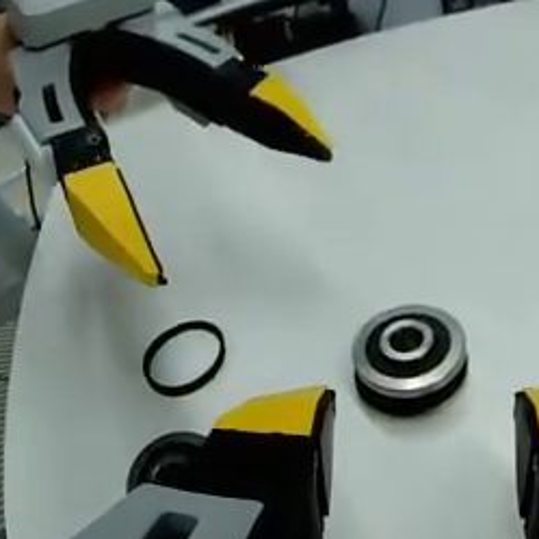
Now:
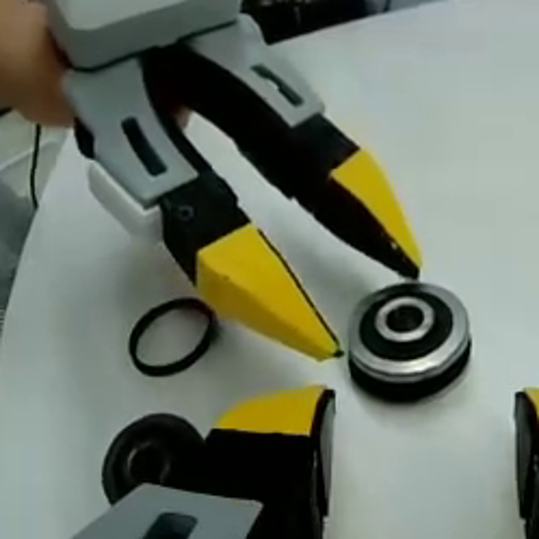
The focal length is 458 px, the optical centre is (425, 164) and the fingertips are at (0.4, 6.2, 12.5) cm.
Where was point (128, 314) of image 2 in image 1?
[141, 335]
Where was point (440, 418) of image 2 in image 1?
[440, 430]
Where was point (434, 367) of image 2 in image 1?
[435, 383]
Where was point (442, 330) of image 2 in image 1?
[441, 348]
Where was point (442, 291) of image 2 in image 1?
[441, 312]
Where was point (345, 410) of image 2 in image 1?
[347, 415]
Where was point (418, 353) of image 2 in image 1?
[419, 371]
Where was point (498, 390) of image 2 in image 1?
[495, 404]
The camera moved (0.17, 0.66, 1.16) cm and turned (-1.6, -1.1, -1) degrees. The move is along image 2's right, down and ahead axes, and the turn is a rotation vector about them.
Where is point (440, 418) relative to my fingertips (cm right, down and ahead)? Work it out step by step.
Match in image 1: (440, 430)
Lens distortion: too large to triangulate
Depth ≈ 13.1 cm
Right of the camera ≈ 0.5 cm
Down from the camera ≈ 8.2 cm
Offset = (right, down, depth) - fingertips = (0.5, 8.2, 13.1) - (0.4, 6.2, 12.5) = (0.1, 2.0, 0.6) cm
Between the fingers? no
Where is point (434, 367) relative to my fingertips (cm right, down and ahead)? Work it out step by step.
Match in image 1: (435, 383)
Lens distortion: too large to triangulate
Depth ≈ 13.0 cm
Right of the camera ≈ 0.3 cm
Down from the camera ≈ 6.2 cm
Offset = (right, down, depth) - fingertips = (0.3, 6.2, 13.0) - (0.4, 6.2, 12.5) = (-0.1, 0.0, 0.5) cm
Between the fingers? yes
